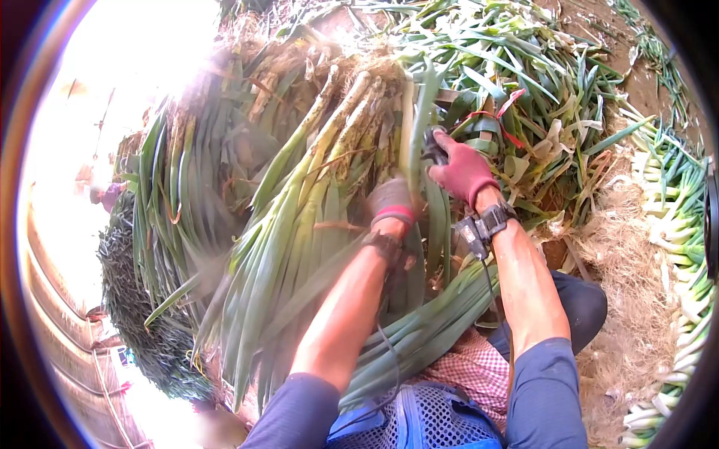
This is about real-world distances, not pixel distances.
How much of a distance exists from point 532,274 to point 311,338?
28.0 centimetres

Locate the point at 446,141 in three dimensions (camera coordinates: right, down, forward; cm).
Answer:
(11.7, -14.2, 34.6)

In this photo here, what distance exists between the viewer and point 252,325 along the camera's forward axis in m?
0.32

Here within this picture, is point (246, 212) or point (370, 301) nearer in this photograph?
point (370, 301)

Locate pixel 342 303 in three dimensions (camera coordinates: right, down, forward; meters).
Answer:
(-0.040, 0.094, 0.273)

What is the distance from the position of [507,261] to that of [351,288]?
0.20 meters

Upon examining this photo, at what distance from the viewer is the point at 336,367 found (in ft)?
0.76

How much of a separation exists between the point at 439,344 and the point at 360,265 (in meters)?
0.24

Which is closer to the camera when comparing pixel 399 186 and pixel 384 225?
pixel 384 225

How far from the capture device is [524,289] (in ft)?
0.75

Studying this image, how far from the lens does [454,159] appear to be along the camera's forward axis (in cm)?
32.4

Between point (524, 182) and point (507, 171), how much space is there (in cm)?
11.7

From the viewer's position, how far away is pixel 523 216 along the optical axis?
64.2cm

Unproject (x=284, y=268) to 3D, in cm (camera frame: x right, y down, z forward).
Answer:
(-14.9, 6.6, 35.3)

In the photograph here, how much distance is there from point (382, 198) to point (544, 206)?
2.024 ft

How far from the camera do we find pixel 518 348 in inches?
8.56

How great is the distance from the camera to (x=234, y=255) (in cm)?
34.2

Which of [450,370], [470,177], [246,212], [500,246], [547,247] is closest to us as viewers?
[500,246]

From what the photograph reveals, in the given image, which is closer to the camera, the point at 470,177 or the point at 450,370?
the point at 470,177

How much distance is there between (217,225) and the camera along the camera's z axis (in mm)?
397

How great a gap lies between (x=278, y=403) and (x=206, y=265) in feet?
1.14

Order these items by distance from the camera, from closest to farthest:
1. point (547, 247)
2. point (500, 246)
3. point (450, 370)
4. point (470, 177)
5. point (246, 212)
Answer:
1. point (500, 246)
2. point (470, 177)
3. point (450, 370)
4. point (246, 212)
5. point (547, 247)

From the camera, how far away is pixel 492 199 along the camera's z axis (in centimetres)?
28.5
